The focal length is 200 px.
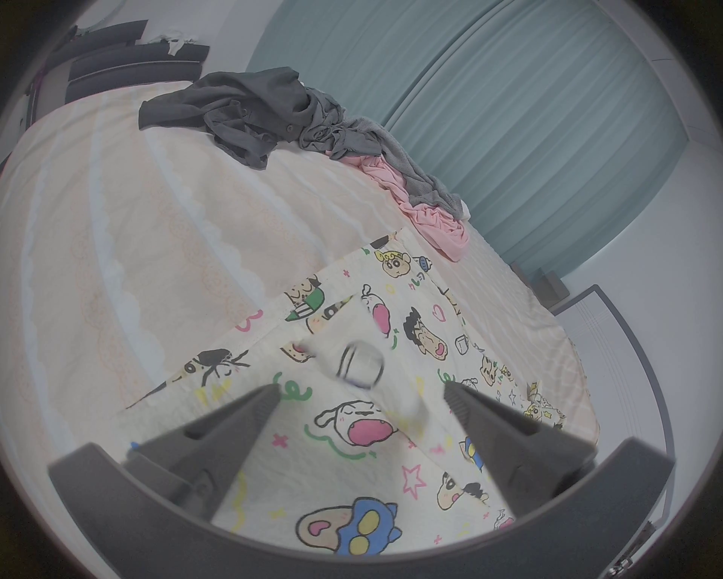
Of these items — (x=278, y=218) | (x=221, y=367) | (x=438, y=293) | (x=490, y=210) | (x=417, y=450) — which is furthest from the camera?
(x=490, y=210)

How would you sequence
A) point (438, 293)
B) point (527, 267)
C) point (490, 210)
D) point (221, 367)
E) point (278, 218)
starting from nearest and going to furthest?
point (221, 367) < point (278, 218) < point (438, 293) < point (490, 210) < point (527, 267)

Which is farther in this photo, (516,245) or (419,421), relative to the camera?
(516,245)

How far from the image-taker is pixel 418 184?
37.9cm

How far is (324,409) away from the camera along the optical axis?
99 mm

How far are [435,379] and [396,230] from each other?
0.756 feet

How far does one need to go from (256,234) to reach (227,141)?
0.154 m

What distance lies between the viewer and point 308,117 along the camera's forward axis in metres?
0.238

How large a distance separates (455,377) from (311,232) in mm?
211

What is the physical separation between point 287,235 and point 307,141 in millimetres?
278

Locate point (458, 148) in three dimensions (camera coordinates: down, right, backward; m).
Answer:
(-0.896, 0.626, -0.993)

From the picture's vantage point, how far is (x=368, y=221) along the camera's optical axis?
0.266 metres

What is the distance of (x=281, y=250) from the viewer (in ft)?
0.511

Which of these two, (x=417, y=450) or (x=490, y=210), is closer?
(x=417, y=450)

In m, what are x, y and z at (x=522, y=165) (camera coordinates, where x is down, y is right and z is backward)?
(-0.782, 1.028, -0.870)

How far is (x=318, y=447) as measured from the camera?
8.1 centimetres

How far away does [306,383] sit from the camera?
0.101 m

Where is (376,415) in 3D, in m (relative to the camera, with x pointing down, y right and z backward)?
(0.080, 0.010, -0.111)

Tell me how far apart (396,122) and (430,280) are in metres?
1.359

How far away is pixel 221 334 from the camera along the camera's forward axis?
9.8 centimetres

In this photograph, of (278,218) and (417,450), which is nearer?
(417,450)

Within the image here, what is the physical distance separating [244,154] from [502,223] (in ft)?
4.960

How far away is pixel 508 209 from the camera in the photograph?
1068 mm
